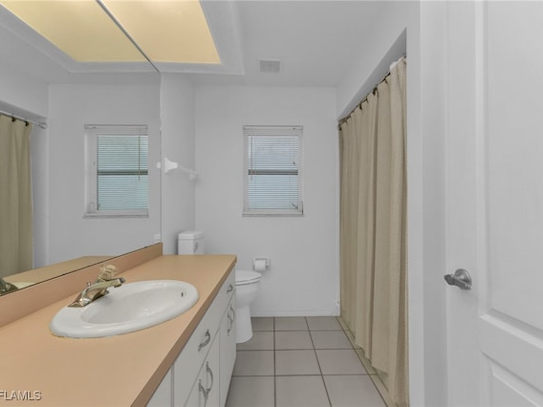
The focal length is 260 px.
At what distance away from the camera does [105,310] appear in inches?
39.0

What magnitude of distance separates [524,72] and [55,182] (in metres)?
1.64

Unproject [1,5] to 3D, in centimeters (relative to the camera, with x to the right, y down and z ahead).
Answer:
(-89, -65, 88)

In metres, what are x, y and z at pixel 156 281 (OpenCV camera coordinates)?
(-0.53, 0.36, 1.21)

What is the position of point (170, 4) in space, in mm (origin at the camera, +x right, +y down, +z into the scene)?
(-563, -1117, 1458)

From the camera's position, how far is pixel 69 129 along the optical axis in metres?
1.09

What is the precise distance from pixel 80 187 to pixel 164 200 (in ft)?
2.90

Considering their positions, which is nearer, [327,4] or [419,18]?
[419,18]

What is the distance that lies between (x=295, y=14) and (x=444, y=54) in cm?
105

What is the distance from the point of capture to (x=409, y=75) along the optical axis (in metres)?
1.24

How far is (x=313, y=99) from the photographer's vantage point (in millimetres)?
2768

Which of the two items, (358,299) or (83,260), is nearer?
(83,260)

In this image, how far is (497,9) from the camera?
31.2 inches

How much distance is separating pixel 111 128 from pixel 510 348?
184 centimetres

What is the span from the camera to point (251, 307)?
9.14 feet

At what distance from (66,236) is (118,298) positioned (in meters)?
0.34

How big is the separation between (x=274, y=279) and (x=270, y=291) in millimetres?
145

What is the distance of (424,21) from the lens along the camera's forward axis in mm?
1126

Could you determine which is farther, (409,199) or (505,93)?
(409,199)

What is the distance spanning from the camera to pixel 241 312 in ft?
7.53

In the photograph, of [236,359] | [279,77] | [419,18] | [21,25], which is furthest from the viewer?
[279,77]

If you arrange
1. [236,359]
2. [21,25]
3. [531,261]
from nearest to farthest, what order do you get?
[531,261] → [21,25] → [236,359]

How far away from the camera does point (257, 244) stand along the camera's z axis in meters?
2.77
